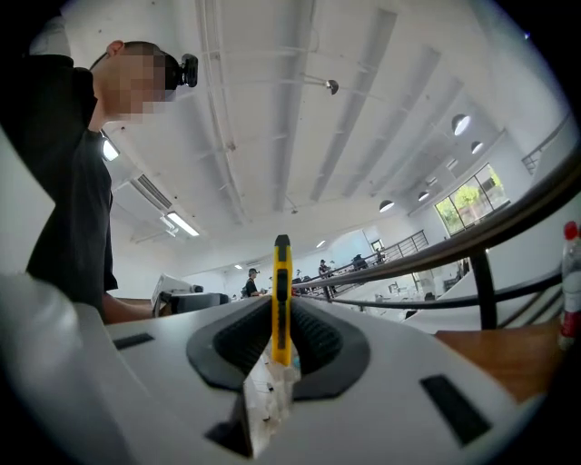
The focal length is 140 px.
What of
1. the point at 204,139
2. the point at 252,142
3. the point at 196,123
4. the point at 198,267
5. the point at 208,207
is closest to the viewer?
the point at 196,123

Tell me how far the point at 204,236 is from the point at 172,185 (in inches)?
94.68

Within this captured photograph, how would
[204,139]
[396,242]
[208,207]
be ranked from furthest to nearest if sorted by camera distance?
[396,242]
[208,207]
[204,139]

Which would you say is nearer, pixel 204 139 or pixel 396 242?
pixel 204 139

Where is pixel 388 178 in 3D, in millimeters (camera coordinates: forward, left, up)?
(4713, -4363, 2253)

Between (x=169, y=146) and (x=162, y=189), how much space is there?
1058 mm

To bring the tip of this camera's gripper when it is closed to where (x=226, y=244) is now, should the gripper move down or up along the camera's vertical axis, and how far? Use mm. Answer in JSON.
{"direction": "down", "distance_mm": 379}

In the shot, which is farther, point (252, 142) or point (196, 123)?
point (252, 142)

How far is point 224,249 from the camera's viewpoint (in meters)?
4.553

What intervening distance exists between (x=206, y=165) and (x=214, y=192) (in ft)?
2.752

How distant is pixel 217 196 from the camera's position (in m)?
3.314

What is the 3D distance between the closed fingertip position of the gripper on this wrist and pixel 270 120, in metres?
3.018

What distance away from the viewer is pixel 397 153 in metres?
3.550

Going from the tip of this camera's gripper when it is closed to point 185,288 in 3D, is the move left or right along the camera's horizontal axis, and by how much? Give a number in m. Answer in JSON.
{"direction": "left", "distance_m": 0.184}

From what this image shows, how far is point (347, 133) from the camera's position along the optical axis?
9.201ft

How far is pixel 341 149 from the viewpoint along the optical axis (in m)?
3.178

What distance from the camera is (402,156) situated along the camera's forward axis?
12.319ft

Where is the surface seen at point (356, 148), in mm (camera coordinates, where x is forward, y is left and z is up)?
(3360, -2116, 2440)

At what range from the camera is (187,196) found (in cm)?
286.0

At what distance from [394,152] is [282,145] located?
3904 mm

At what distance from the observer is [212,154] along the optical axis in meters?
2.280

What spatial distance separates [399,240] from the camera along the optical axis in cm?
519.2

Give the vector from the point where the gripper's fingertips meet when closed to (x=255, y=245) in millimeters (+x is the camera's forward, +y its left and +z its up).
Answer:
(4606, 964, -408)

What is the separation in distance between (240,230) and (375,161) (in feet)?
17.160

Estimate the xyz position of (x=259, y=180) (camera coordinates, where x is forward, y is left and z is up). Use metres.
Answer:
(3.469, 0.640, 1.376)

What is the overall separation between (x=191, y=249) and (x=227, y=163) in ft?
11.573
